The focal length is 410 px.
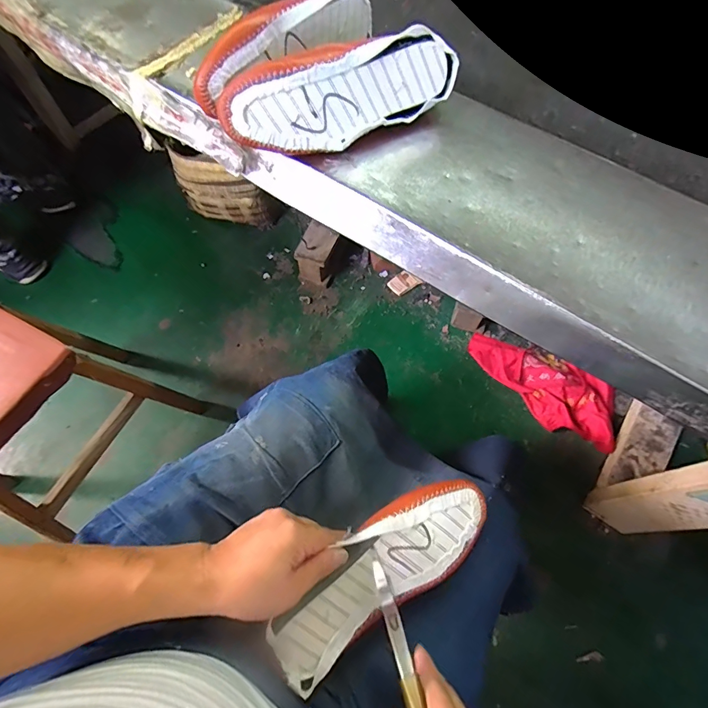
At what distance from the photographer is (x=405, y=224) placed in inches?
16.79

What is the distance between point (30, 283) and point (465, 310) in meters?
1.297

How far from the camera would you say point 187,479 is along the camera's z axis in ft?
1.454

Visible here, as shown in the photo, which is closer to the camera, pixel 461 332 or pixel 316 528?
pixel 316 528

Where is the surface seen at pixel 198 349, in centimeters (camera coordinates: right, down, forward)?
(-43.6, -1.3, 113.8)

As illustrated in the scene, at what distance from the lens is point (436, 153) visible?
47.4 cm

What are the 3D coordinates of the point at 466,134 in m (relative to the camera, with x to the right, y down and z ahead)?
(0.134, -0.263, 0.486)

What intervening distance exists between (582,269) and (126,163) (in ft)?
5.022

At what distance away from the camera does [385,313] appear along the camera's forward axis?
119.2 centimetres

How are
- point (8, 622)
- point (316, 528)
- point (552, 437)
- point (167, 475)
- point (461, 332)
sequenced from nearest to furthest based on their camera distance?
1. point (8, 622)
2. point (316, 528)
3. point (167, 475)
4. point (552, 437)
5. point (461, 332)

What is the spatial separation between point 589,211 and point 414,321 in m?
0.754

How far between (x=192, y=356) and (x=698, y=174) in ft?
3.621

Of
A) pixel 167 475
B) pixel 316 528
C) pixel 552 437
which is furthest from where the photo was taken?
pixel 552 437

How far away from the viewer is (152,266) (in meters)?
1.240

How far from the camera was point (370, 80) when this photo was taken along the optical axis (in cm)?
44.1

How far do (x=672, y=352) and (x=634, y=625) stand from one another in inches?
32.10

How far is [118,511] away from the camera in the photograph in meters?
0.441

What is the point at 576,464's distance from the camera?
38.98 inches

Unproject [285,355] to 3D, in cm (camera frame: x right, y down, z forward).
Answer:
(-18.9, 0.5, 112.6)

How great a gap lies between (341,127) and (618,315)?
347 mm

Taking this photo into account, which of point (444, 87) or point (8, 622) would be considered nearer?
point (8, 622)

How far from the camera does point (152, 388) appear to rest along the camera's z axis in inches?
33.68
